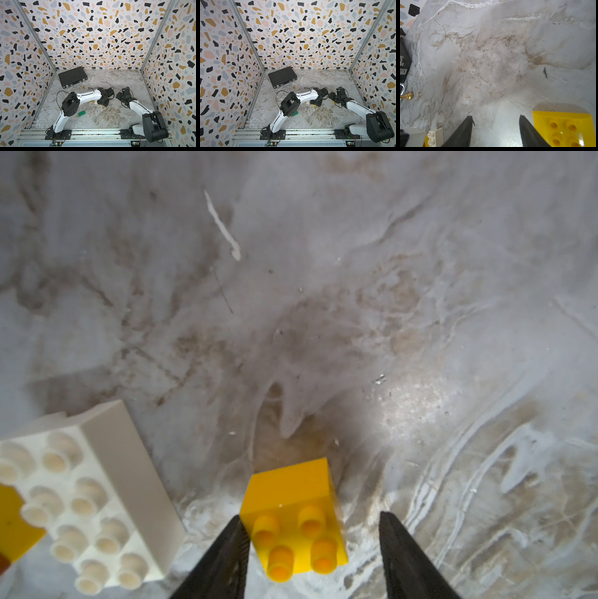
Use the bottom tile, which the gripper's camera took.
If I drew a straight line from the white oblong brick @ 89,500 to the small yellow square brick @ 294,524, how long would it be (inches)? A rough figure will do. Number only.
3
Does a 0.6 in opening suffice to grasp the small yellow square brick @ 294,524 across its width? Yes or no?
no
